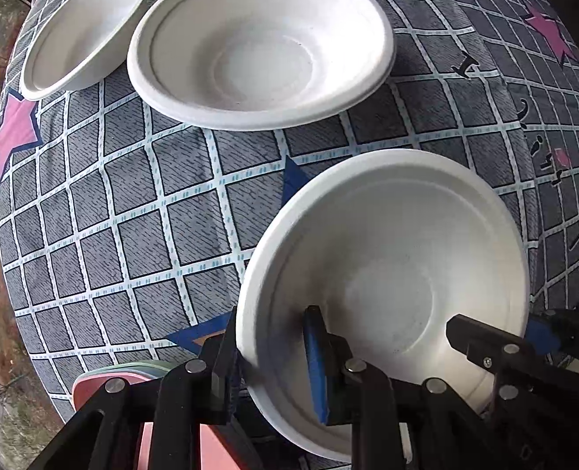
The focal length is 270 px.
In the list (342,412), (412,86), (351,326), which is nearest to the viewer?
(342,412)

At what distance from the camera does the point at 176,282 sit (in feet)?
0.605

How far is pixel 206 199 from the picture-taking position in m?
0.183

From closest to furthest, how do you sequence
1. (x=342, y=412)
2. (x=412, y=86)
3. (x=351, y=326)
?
(x=342, y=412)
(x=351, y=326)
(x=412, y=86)

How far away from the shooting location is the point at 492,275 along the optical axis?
10.0 centimetres

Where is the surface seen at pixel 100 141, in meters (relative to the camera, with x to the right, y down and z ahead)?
(-0.163, -0.084, 0.185)

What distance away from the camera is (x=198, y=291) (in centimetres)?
18.4

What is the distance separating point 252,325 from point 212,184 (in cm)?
12.0

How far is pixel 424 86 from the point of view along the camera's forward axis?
17.1 centimetres

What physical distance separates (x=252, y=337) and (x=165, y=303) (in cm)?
12.6

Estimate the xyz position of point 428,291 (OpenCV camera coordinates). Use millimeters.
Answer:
(69, 27, 119)

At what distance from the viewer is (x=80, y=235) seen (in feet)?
0.612

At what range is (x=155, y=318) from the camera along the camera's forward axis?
0.186 m

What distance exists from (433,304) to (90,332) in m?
0.270

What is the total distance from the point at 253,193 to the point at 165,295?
100mm

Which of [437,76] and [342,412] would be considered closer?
[342,412]

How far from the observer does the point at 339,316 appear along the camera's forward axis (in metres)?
0.126

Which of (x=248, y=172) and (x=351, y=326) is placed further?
(x=248, y=172)

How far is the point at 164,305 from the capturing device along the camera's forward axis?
18.5 cm

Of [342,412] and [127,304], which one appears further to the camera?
[127,304]

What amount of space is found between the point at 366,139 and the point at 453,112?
3.25 inches

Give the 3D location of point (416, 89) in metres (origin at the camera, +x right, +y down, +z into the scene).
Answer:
(0.098, -0.112, 0.171)

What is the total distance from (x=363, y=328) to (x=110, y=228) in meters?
0.198
